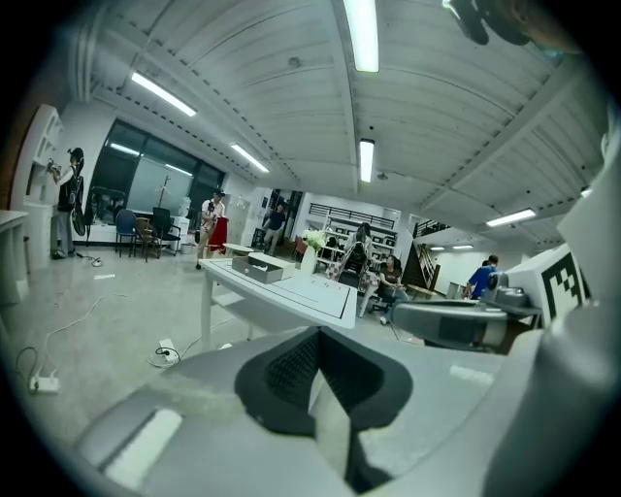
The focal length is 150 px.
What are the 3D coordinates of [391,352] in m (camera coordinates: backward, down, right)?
(-0.060, 0.052, 0.040)

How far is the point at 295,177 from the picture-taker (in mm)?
4022

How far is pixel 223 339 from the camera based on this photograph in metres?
1.064

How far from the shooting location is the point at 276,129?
2144 millimetres

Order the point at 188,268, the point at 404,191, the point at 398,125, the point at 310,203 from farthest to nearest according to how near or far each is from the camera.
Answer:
the point at 310,203
the point at 404,191
the point at 188,268
the point at 398,125

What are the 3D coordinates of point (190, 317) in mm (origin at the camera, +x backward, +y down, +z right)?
(-1157, 677, -1250)

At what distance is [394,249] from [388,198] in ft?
4.492

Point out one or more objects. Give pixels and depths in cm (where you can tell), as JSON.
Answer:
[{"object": "table", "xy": [291, 292], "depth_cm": 60.0}, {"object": "open shallow box", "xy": [258, 267]}]

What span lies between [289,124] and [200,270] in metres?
3.028

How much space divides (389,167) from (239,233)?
4.386 meters

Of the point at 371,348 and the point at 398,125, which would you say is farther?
the point at 398,125

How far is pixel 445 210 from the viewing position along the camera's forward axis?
273.5cm

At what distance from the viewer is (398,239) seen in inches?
134.16

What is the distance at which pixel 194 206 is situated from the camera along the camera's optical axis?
10.823ft

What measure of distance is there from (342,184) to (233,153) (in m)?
3.080

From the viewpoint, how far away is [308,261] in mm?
893

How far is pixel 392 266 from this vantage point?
2.512 metres

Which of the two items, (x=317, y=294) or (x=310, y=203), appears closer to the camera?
(x=317, y=294)
